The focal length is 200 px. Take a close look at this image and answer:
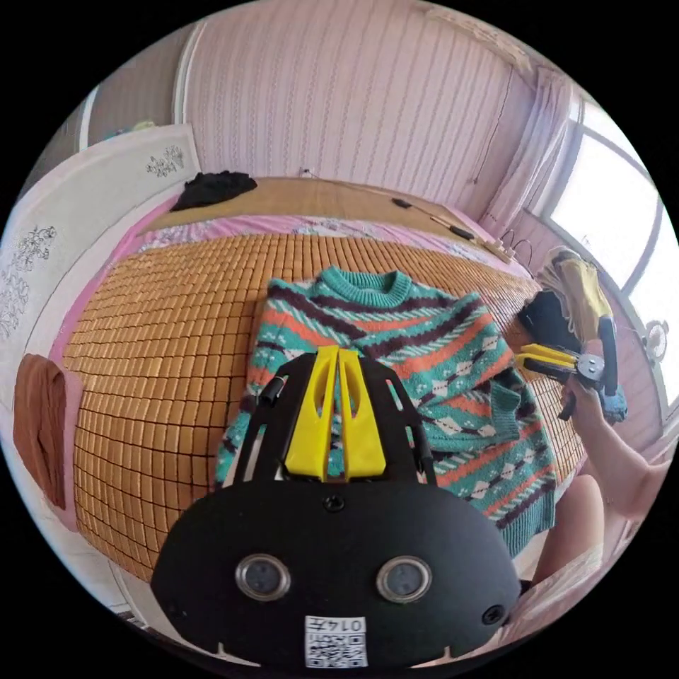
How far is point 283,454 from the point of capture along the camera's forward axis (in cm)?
6.3

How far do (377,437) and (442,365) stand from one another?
28.1cm

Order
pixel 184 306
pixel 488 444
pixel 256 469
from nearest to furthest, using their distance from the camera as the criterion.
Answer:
pixel 256 469 → pixel 488 444 → pixel 184 306

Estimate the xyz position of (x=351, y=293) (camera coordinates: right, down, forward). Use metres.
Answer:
(0.017, -0.102, 0.373)

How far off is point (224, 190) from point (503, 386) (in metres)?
1.374

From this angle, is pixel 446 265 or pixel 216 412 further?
pixel 446 265

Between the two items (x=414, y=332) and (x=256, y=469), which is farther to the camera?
(x=414, y=332)

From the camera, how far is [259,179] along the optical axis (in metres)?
1.024

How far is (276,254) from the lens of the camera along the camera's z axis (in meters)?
0.459

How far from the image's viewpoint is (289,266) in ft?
1.425

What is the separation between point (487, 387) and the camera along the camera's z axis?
0.938ft

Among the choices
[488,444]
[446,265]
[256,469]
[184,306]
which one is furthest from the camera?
[446,265]

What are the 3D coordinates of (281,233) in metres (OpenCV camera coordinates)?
(-0.190, -0.349, 0.535)

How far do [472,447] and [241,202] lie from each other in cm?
114.7

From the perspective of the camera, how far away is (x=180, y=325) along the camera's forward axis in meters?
0.295

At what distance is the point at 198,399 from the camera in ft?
0.766

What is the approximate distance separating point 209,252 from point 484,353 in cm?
69.1

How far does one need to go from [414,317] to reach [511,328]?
1.200ft

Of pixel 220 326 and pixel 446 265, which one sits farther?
pixel 446 265

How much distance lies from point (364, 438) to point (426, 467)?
2.6 centimetres

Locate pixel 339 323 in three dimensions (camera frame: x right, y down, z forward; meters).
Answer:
(-0.006, -0.037, 0.316)

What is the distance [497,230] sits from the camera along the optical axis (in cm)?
132.5

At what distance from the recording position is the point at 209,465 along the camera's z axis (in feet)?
0.612
